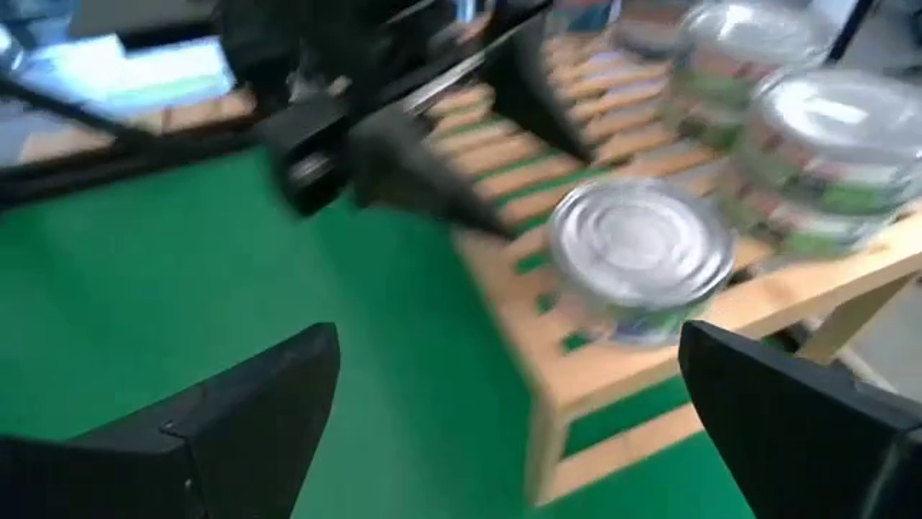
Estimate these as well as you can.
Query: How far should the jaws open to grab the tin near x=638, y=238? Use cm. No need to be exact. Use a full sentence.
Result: The tin near x=638, y=238 is approximately 8 centimeters in width.
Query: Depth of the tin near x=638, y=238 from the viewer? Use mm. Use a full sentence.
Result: In camera coordinates, the tin near x=638, y=238 has a depth of 220 millimeters.
